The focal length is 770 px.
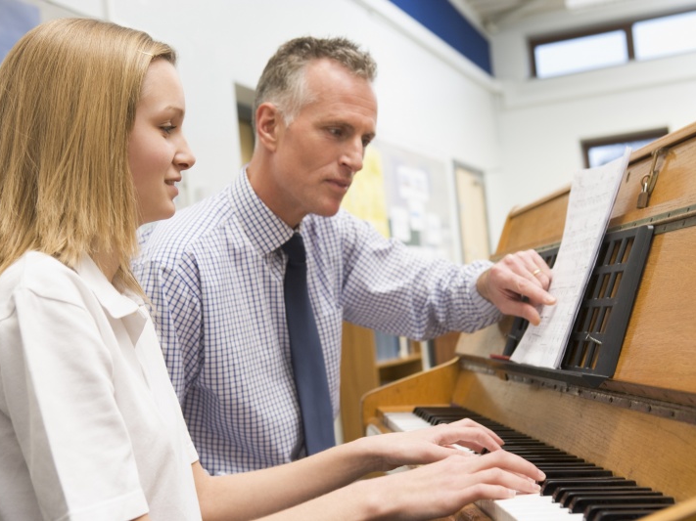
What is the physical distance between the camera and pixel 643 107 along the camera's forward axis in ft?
24.5

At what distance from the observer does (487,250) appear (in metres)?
7.36

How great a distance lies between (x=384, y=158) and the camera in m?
4.93

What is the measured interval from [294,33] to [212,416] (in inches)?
109

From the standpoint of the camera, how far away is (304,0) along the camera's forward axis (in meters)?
4.21

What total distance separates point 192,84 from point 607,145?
564 cm

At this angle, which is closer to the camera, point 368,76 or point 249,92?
point 368,76

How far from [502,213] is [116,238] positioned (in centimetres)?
712

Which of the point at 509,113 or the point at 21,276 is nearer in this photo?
the point at 21,276

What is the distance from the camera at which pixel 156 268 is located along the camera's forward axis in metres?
1.67

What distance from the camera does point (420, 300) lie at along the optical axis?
207cm

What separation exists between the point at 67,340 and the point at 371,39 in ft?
14.8

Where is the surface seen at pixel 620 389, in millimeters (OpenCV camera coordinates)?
(424, 201, 1199)

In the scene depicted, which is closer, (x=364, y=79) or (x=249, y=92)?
(x=364, y=79)

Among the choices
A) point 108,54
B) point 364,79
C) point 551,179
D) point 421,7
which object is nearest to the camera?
point 108,54

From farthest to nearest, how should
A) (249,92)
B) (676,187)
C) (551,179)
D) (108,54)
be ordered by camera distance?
(551,179) > (249,92) > (676,187) > (108,54)

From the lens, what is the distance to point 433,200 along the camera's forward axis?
5.82 meters

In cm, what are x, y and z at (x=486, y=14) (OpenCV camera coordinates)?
(139, -249, 778)

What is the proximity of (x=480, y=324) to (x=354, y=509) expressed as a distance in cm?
97

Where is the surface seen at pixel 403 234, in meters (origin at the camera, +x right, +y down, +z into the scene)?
(0.37, -0.18, 5.15)

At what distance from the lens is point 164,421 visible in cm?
103

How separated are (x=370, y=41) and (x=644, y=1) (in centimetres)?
379

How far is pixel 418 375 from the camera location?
2061 millimetres
